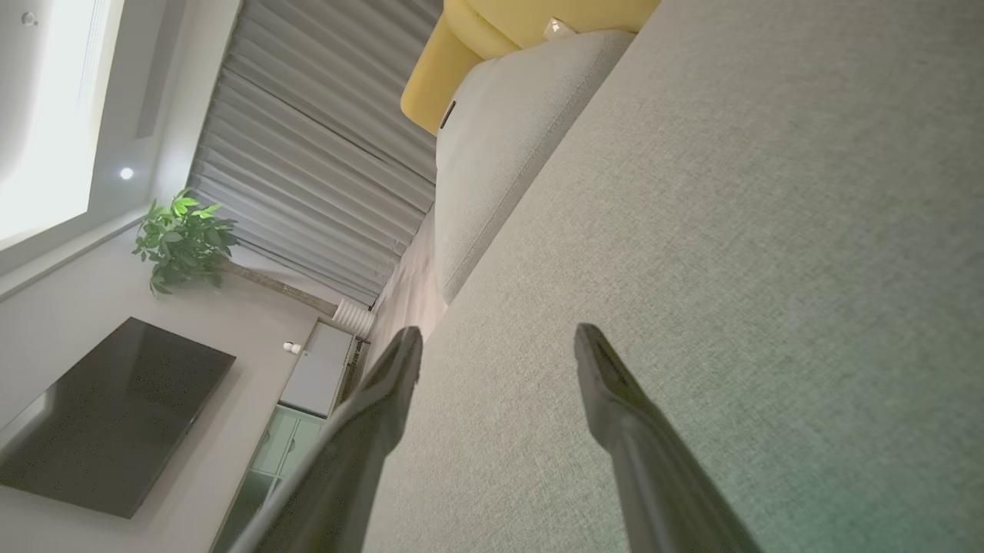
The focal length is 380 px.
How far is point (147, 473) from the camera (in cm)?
196.2
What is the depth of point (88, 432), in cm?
193.0
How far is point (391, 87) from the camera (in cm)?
338.2
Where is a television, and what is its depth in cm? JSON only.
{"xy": [108, 415], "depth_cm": 204.1}
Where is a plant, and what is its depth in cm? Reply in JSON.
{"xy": [181, 238], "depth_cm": 293.3}
